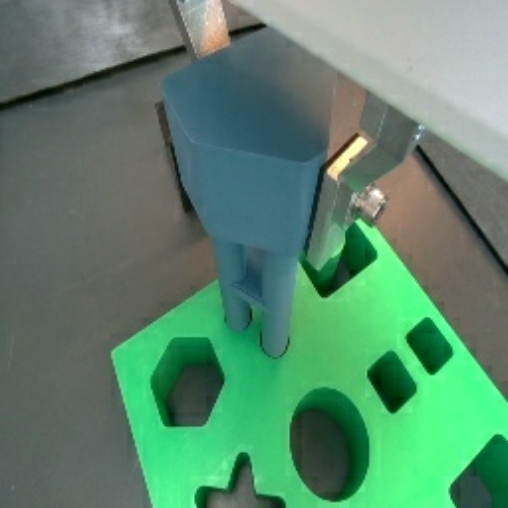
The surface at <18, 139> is 0mm above the table.
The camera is 270mm above the table.
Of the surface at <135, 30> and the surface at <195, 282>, the surface at <195, 282> is lower.
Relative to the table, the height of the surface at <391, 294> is 49mm.
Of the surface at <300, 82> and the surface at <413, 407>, the surface at <300, 82> is higher.
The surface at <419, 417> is 49mm above the table.
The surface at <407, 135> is 206mm above the table.
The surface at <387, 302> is 48mm above the table.
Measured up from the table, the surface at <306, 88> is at 190mm.
